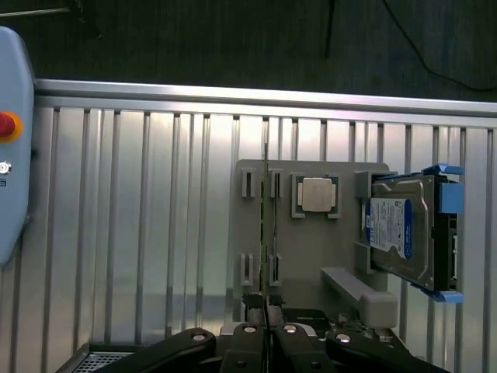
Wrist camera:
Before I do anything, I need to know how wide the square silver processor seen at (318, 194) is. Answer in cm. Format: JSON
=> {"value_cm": 4.8}
